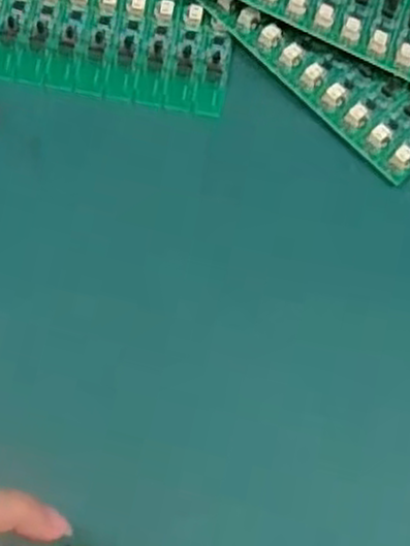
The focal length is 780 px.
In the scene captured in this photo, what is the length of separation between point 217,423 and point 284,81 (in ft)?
0.529

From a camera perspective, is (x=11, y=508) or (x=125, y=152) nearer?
(x=11, y=508)

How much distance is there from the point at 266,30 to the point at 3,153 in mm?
136

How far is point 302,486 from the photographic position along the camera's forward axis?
0.306 meters

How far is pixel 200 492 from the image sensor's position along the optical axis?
29.7 centimetres

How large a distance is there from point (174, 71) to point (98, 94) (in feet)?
0.122

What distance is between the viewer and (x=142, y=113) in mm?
356

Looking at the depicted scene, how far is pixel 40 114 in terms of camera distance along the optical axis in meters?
0.348

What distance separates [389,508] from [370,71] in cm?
19.7

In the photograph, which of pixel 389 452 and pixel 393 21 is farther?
pixel 393 21

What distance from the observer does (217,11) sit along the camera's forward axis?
37.2 cm

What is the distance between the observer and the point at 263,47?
0.367m

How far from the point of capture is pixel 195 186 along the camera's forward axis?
0.345 metres

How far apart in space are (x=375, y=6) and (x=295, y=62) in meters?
0.052

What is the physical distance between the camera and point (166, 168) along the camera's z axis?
34.7 centimetres

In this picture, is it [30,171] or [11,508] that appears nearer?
[11,508]

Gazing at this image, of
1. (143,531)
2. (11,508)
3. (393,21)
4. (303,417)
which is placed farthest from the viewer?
(393,21)

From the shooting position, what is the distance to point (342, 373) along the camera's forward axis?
0.323 metres

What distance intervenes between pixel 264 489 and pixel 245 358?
0.052 metres

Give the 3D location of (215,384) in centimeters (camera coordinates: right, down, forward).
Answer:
(0.4, 4.5, 31.6)

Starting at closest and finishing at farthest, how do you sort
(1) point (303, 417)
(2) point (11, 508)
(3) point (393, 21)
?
(2) point (11, 508) < (1) point (303, 417) < (3) point (393, 21)

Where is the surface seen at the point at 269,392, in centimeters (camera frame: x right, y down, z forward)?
(2.5, 4.8, 31.7)

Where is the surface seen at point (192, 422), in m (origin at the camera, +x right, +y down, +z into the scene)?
(-0.005, 0.059, 0.309)
